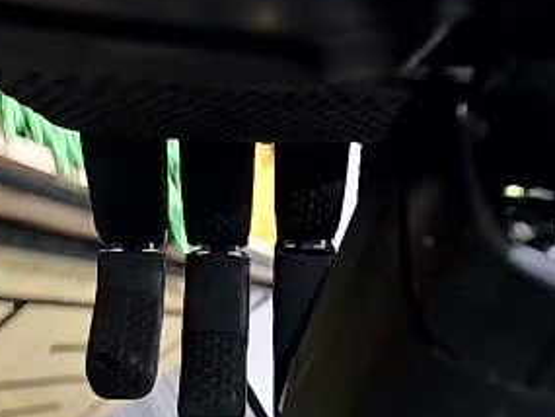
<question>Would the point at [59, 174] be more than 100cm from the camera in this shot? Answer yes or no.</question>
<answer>No.</answer>
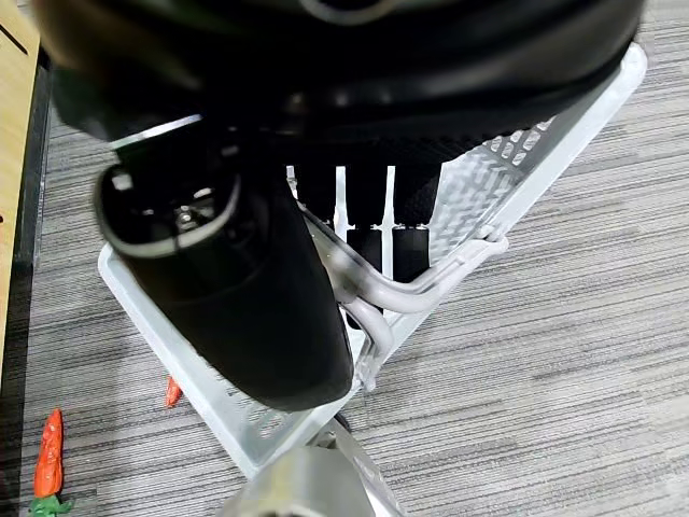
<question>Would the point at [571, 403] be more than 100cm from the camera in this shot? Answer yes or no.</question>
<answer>No.</answer>
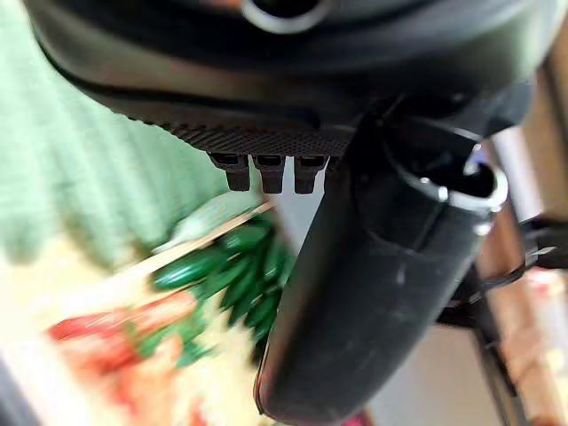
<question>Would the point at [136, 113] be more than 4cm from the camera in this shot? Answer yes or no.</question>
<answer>Yes.</answer>
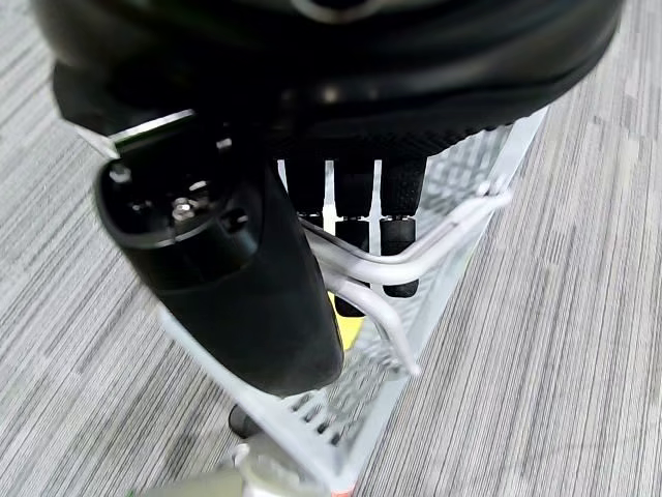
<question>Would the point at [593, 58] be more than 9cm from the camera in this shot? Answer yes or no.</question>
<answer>No.</answer>
